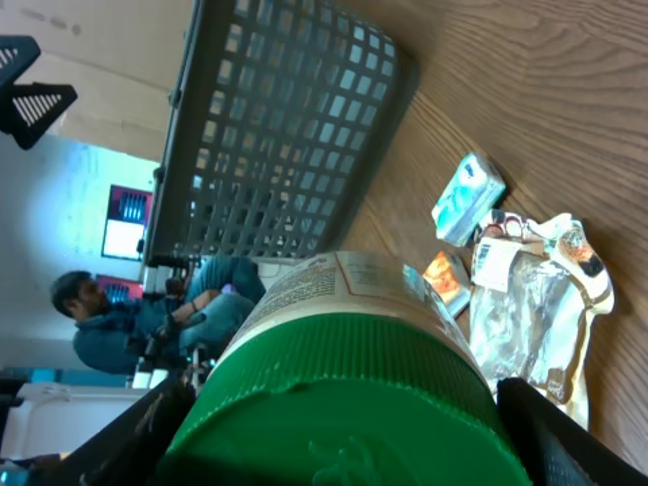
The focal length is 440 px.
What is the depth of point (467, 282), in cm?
39.8
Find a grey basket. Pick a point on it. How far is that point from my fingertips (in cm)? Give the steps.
Where the fingertips would meet: pixel (354, 401), depth ≈ 9.5 cm
Grey basket: pixel (294, 92), depth ≈ 50.7 cm
Forward = object depth - fingertip depth = 50.7 - 9.5 = 41.2 cm
Right of the fingertips ≈ -7.0 cm
Down from the fingertips ≈ -20.7 cm
Total distance = √(forward² + right² + down²) = √(41.2² + (-7.0)² + (-20.7)²) = 46.6 cm
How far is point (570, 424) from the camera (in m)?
0.070
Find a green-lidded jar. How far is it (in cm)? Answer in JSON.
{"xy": [346, 400], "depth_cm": 6.3}
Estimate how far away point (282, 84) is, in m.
0.494
